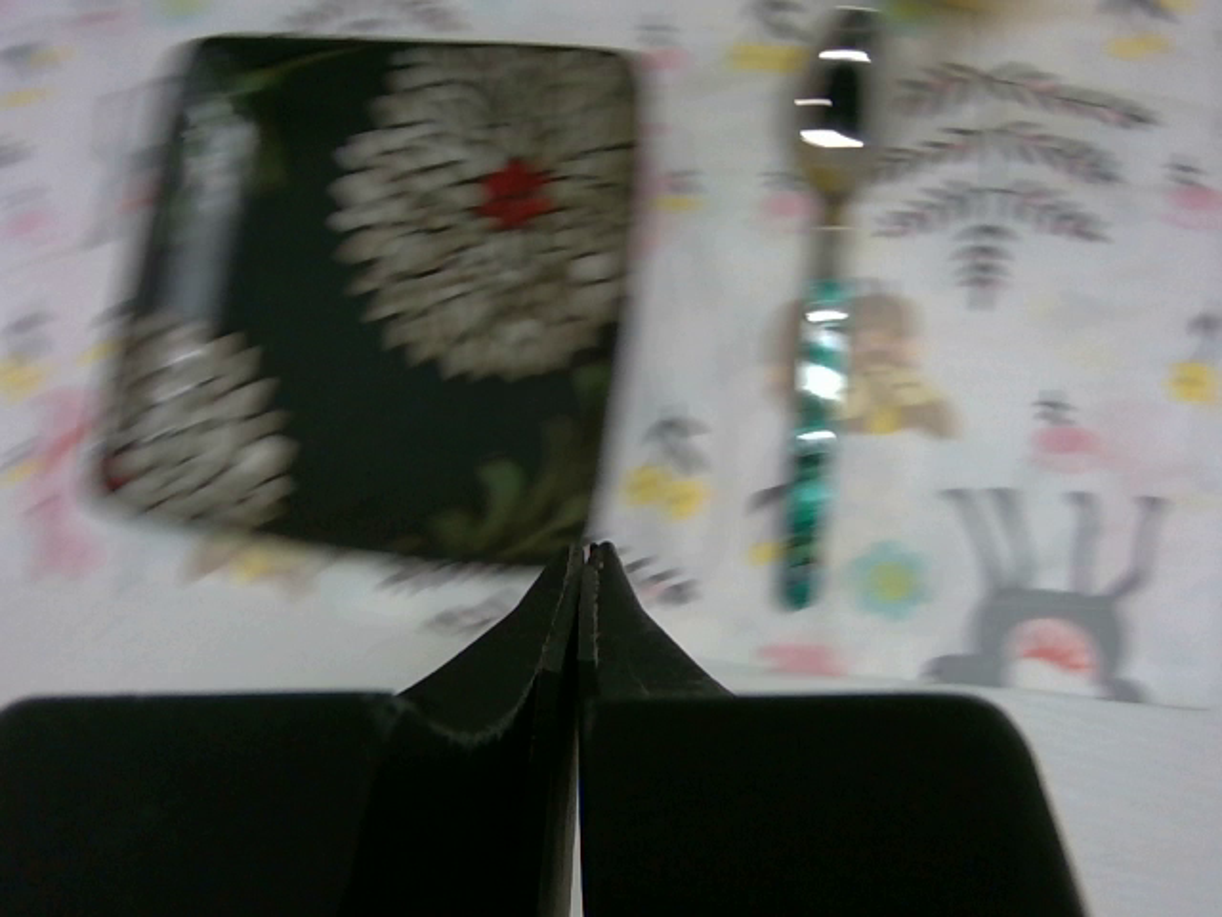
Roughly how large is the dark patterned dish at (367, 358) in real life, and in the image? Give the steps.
Physical span ≈ 19.1 cm
Opposite edges: (336, 542), (415, 44)
Apparent span = √((415 − 336)² + (542 − 44)²) = 504 px
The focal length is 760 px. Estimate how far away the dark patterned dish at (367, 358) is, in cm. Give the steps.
Distance from the camera = focal length × physical span ÷ apparent span = 760 × 19.1 ÷ 504 = 28.8 cm
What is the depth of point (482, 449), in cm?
26.9
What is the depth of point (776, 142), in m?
0.279
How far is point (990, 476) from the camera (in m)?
0.255
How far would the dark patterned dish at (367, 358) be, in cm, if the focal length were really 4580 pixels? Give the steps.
Distance from the camera = focal length × physical span ÷ apparent span = 4580 × 19.1 ÷ 504 = 173.6 cm
